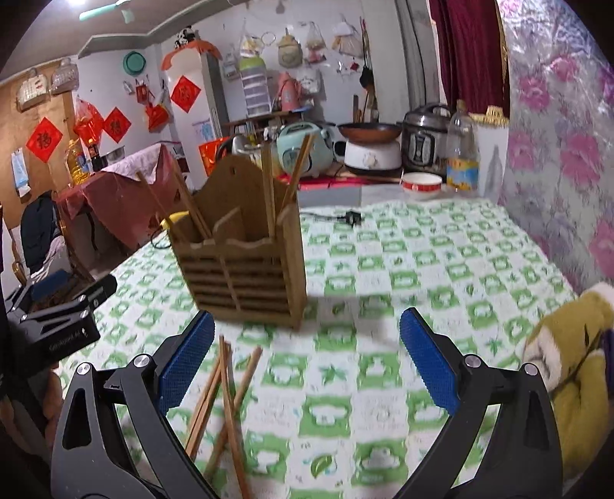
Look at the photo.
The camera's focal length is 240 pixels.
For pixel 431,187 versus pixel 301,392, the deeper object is pixel 431,187.
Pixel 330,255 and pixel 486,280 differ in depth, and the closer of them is pixel 486,280.
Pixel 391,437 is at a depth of 136 mm.
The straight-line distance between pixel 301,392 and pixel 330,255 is 247 mm.
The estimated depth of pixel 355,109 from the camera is 2027 mm.
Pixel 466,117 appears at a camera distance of 498 mm.
